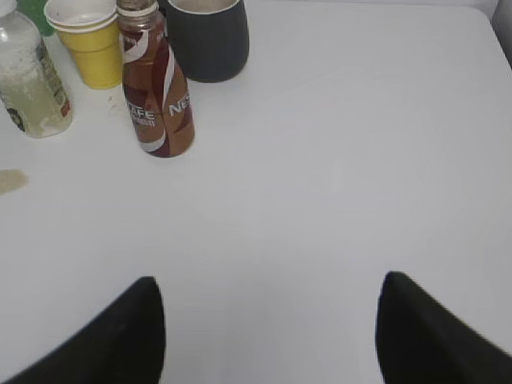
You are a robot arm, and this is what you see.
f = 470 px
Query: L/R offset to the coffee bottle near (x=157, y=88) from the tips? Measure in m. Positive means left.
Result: 0.092
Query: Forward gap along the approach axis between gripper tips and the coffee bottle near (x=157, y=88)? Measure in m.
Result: 0.309
